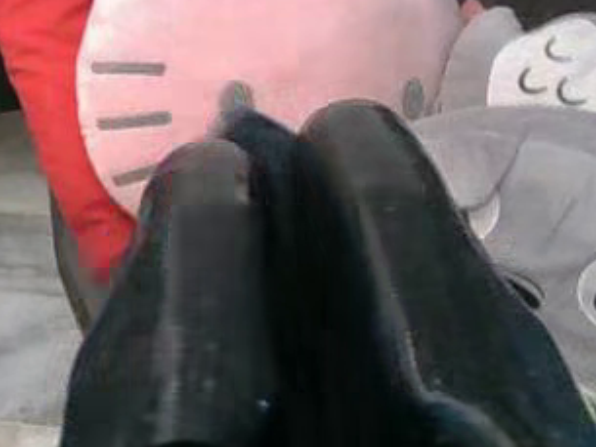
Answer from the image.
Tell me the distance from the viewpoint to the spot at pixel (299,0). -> It's about 758 mm away.
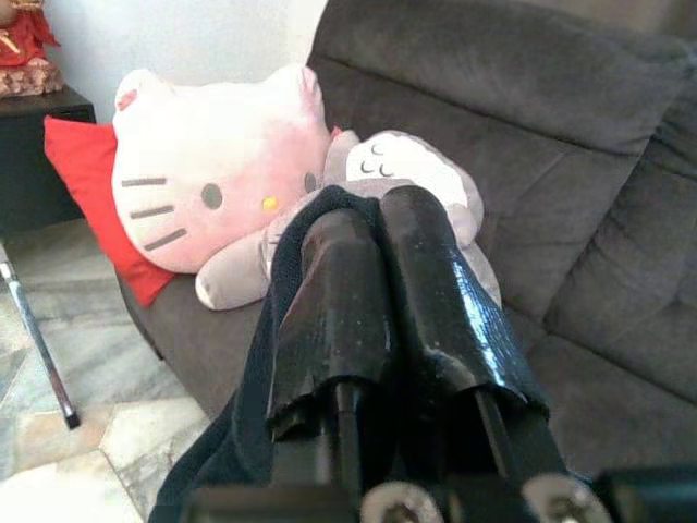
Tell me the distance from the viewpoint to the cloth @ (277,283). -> It's about 100 mm away.
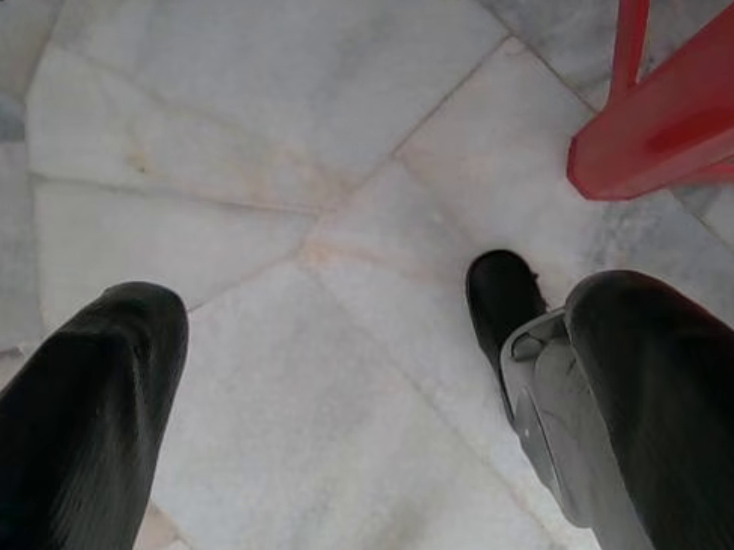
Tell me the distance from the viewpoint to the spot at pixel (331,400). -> It's about 659 mm away.
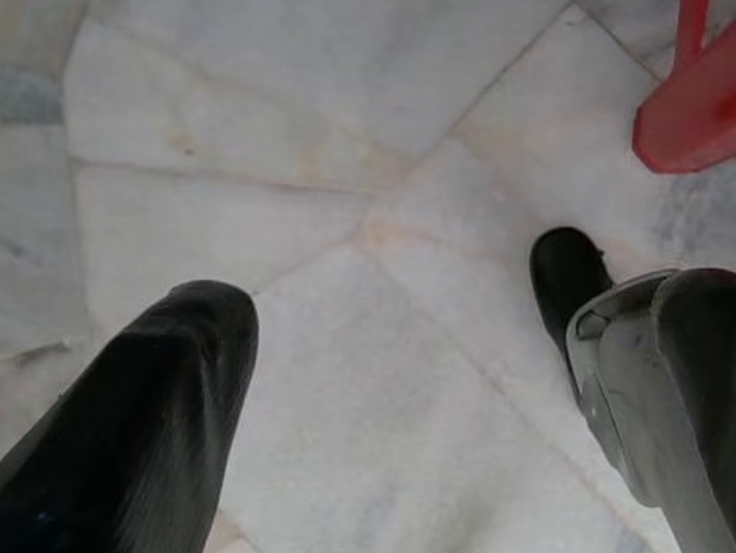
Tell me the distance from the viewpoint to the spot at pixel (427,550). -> It's about 665 mm away.
